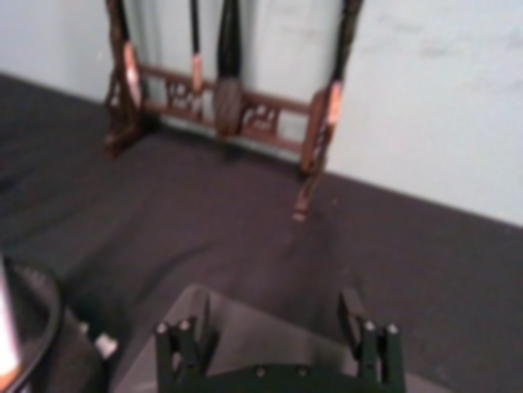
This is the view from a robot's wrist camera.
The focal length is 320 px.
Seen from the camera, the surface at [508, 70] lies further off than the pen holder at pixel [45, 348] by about 5 inches.
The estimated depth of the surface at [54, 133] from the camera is 17 inches.
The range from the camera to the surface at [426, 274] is 12 inches.
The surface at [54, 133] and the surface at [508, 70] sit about 21 inches from each other.
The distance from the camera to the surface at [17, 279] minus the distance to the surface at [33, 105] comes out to -12 inches.
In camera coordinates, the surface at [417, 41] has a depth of 11 inches.
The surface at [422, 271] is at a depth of 12 inches.
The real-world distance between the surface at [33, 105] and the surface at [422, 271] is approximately 23 inches.
